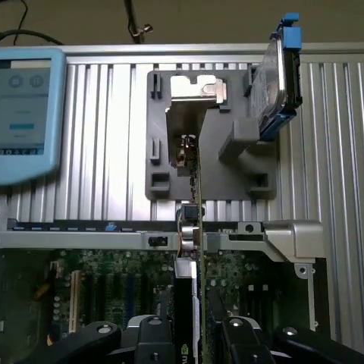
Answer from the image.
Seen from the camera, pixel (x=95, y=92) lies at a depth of 50.4 cm.
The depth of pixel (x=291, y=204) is 48.2 cm.
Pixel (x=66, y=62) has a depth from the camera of 51.4 cm.
